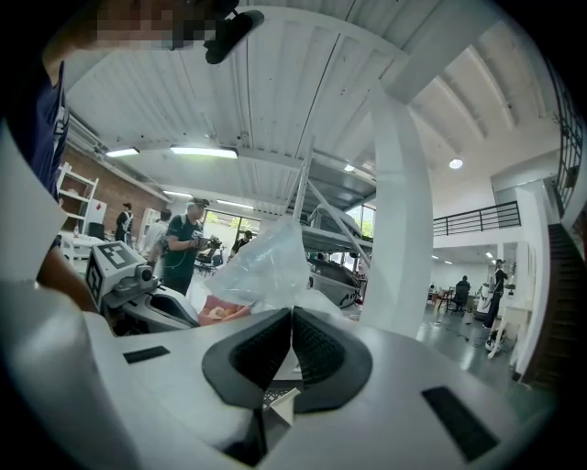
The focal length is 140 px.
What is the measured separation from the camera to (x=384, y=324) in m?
0.465

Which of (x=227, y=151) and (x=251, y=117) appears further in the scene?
(x=227, y=151)

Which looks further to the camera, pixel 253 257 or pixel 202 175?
pixel 202 175

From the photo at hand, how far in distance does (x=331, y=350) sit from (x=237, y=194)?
428.4 cm

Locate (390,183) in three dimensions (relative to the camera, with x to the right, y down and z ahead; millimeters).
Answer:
(503, -283, 612)

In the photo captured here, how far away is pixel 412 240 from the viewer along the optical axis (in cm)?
47.7

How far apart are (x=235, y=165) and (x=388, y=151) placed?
2.744m

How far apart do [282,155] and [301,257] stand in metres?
2.421

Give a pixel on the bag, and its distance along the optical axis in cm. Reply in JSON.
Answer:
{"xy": [263, 262], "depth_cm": 12.3}

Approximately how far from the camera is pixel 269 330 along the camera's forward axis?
0.081 m

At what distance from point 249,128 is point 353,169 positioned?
1694 mm

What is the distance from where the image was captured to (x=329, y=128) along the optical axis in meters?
1.434

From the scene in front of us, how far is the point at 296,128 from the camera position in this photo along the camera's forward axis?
1.537m

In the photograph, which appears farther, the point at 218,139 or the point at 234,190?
the point at 234,190

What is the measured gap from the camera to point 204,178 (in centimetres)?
309.7

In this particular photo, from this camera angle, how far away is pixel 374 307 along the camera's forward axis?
55.6cm

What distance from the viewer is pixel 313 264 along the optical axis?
775 mm

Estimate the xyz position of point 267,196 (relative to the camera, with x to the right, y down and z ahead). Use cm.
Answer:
(-77.3, -115.7, 384.0)
